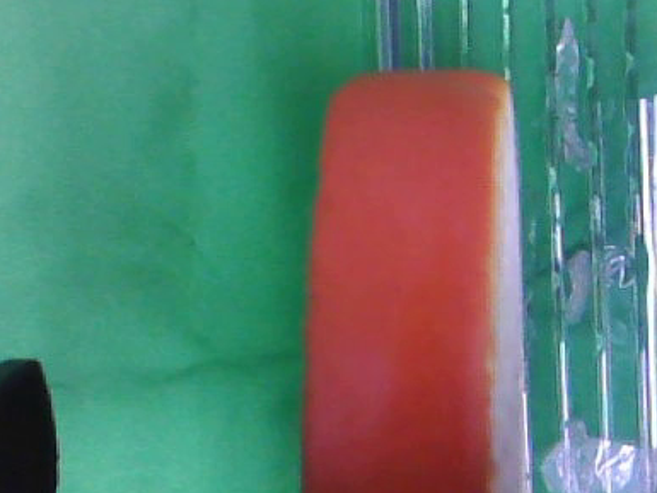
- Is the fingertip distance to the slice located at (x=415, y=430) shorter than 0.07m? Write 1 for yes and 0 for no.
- 1
